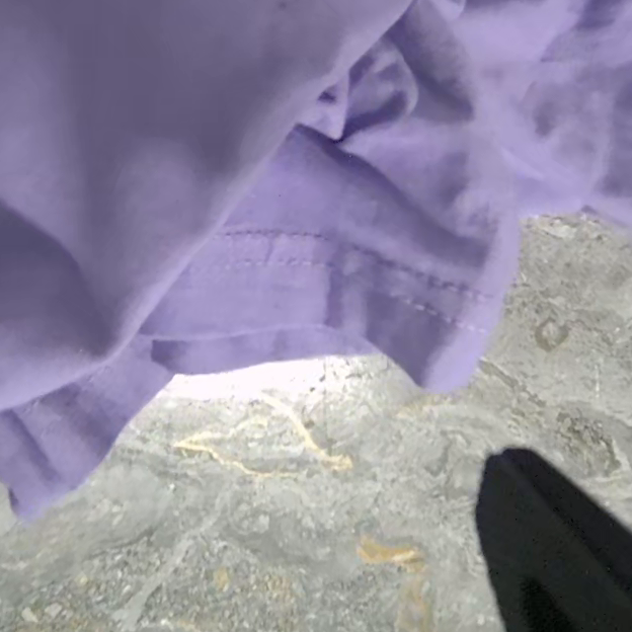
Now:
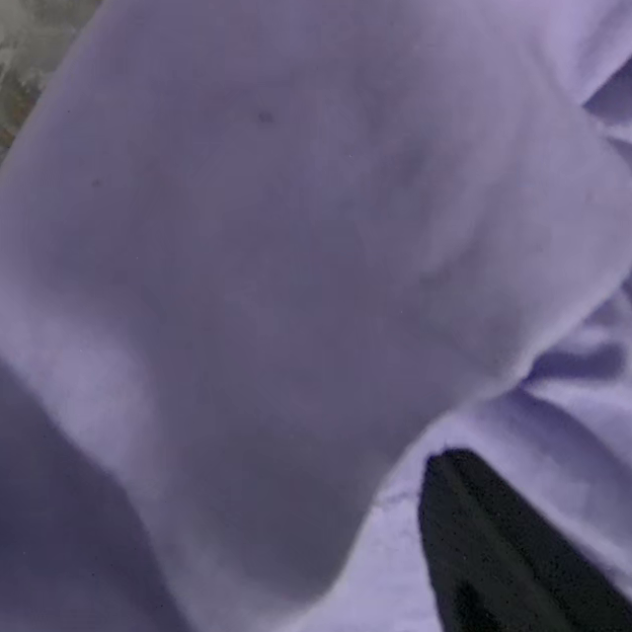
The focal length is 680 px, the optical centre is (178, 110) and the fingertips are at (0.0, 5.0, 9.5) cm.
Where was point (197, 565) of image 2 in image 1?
[100, 238]
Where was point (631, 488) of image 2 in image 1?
[404, 204]
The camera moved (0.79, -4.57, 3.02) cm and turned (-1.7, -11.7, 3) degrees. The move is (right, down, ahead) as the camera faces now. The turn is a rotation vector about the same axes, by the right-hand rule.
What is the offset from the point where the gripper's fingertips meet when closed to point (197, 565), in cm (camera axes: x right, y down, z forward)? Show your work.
Match in image 1: (100, 238)
Lens distortion: small
With the camera's turn undone = (100, 238) rotated by (1.7, 11.7, -3) degrees = (246, 217)
Disparity in y = 217 - 565 = -348 px
Pixels from centre = 217 - 110 = 107 px
Depth = (focal length · move down - pixels from centre · move ahead) / disparity = (680 · (-4.57) - 107 · 3.02) / (-348) = (-3107.6 - 323.14) / (-348) = -3430.74 / (-348) = 9.9 cm
Right of the camera ≈ 0.3 cm
Down from the camera ≈ 6.2 cm
From the fingertips = (right, down, depth) - fingertips = (0.3, 6.2, 9.9) - (0.0, 5.0, 9.5) = (0.3, 1.2, 0.4) cm
Between the fingers? maybe
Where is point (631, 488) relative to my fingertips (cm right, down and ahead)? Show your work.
Match in image 1: (404, 204)
Lens distortion: small
With the camera's turn undone = (404, 204) rotated by (1.7, 11.7, -3) degrees = (575, 175)
Disparity in y = 175 - 488 = -313 px
Pixels from centre = 175 - 110 = 65 px
Depth = (focal length · move down - pixels from centre · move ahead) / disparity = (680 · (-4.57) - 65 · 3.02) / (-313) = (-3107.6 - 196.3) / (-313) = -3303.9 / (-313) = 10.6 cm
Right of the camera ≈ 7.1 cm
Down from the camera ≈ 5.5 cm
From the fingertips = (right, down, depth) - fingertips = (7.1, 5.5, 10.6) - (0.0, 5.0, 9.5) = (7.1, 0.5, 1.1) cm
Between the fingers? no
